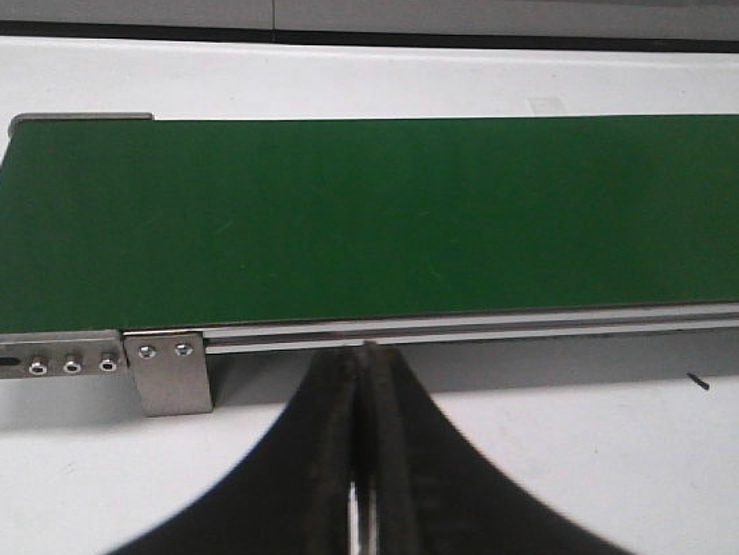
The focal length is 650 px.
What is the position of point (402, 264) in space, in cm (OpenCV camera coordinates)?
(1.6, -0.6, 32.4)

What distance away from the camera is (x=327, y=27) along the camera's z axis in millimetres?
575

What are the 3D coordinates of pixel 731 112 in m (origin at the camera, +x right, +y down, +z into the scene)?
(0.310, -0.142, 0.566)

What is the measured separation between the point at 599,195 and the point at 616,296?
7.4 centimetres

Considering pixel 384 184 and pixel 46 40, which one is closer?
pixel 384 184

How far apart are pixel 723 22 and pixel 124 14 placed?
0.541 metres

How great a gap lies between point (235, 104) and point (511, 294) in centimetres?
29.7

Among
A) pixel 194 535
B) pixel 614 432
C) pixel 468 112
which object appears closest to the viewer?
pixel 194 535

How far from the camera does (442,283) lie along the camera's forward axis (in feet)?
1.042

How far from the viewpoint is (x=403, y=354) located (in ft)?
1.210

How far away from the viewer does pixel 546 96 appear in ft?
1.823

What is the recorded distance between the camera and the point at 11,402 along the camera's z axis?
33.4 cm

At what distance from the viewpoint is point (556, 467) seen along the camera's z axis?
340 mm

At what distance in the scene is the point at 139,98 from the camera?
504mm

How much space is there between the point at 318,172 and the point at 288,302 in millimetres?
93

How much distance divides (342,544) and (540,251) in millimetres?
285

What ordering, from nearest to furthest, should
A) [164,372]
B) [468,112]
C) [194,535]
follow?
[194,535] < [164,372] < [468,112]

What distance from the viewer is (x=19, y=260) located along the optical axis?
0.999 ft

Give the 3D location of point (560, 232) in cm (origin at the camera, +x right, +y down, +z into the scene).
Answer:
(10.1, -2.4, 34.8)

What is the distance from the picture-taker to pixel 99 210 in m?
0.330

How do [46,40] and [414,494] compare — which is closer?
[414,494]

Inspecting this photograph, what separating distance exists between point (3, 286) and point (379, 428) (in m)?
0.263

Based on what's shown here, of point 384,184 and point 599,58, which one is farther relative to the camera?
point 599,58
